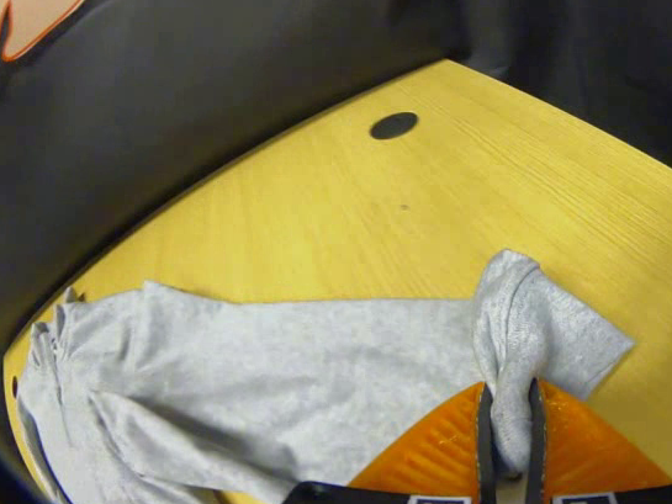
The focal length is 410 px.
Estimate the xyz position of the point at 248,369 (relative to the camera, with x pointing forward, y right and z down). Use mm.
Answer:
(249, -64, 84)

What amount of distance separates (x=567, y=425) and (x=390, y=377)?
118 millimetres

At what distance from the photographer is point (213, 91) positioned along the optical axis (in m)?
0.451

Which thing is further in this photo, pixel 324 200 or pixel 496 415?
pixel 324 200

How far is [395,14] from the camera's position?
489 mm

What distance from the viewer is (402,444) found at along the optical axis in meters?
0.098

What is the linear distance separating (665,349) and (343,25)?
54.5 centimetres

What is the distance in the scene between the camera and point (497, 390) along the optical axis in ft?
0.392

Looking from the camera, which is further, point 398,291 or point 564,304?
point 398,291

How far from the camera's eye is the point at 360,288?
278 millimetres

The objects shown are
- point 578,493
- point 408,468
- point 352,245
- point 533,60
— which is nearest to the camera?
point 578,493

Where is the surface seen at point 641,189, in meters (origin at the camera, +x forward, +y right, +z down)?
(0.216, 0.214, -0.051)

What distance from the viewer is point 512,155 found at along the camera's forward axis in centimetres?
30.8

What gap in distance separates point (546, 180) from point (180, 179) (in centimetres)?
47.3

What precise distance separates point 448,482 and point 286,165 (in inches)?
17.28

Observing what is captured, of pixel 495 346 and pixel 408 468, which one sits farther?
pixel 495 346

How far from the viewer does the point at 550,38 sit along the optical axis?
610 millimetres

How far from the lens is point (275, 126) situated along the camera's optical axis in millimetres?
521

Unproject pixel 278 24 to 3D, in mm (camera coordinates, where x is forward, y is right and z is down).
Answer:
(421, -106, -306)

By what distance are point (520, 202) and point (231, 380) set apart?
25.3 centimetres

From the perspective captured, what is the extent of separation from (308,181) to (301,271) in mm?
140

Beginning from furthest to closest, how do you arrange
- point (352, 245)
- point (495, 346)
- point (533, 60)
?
point (533, 60)
point (352, 245)
point (495, 346)

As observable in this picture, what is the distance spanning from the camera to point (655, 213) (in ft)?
0.647
